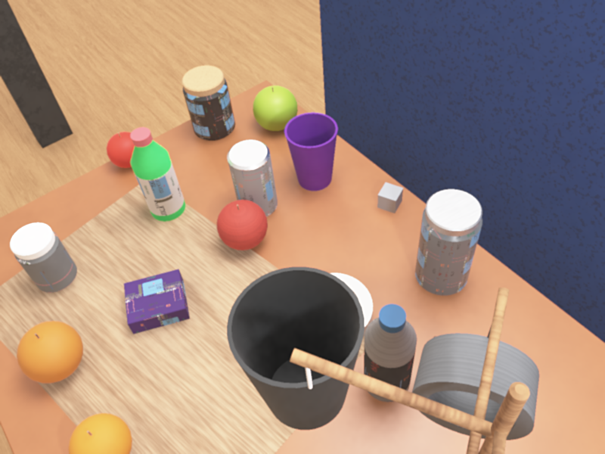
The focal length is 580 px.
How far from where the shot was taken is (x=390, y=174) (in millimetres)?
1306

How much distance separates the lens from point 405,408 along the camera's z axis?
742mm

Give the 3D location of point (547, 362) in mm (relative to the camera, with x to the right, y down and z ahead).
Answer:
(324, 178, 768)

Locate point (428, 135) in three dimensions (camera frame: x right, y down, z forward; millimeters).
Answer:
(242, -177, 1118)

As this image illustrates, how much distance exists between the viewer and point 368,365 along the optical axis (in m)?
0.700

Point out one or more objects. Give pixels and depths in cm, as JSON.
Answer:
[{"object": "cup", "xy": [312, 158], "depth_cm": 92.2}]

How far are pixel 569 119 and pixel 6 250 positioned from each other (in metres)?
0.901

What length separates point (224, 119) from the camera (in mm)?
1065

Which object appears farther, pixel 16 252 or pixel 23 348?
pixel 16 252

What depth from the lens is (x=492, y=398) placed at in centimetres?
48.0

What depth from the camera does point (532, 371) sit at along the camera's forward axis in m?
0.499

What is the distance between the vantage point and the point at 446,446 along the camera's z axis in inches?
27.87

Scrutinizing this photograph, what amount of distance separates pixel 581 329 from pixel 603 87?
1.065ft

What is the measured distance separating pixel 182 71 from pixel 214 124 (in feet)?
6.035

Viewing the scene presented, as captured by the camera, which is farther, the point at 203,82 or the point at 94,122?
the point at 94,122

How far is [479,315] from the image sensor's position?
819 mm

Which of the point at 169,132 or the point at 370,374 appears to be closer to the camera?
the point at 370,374

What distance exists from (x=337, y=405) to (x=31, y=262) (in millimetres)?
596
